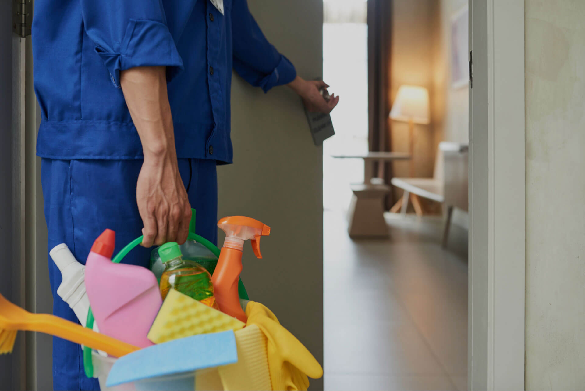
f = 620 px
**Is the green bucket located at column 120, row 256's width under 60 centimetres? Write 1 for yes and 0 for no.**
1

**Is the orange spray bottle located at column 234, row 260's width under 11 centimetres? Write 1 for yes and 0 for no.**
1

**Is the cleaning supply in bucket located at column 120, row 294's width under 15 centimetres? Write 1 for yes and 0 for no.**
1

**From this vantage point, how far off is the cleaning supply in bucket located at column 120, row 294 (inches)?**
32.1 inches

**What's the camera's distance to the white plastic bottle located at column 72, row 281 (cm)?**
92.9 centimetres

